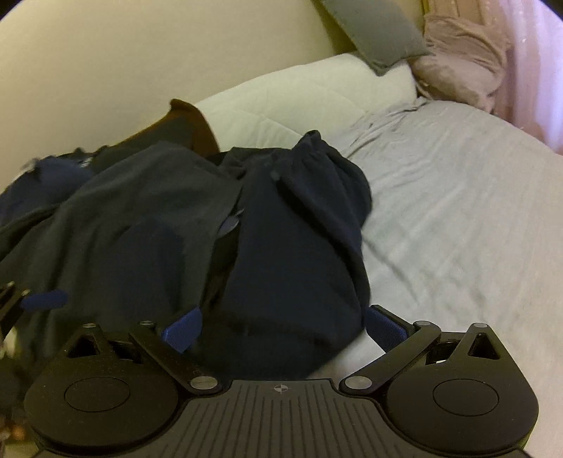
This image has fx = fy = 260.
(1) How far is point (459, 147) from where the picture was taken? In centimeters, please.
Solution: 51.1 centimeters
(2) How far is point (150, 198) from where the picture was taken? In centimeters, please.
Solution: 34.5 centimeters
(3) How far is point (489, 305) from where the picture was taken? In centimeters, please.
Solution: 26.8 centimeters
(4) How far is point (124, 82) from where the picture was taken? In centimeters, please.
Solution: 51.3 centimeters
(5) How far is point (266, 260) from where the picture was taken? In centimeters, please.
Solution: 28.0 centimeters
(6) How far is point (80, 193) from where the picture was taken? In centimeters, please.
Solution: 29.3 centimeters
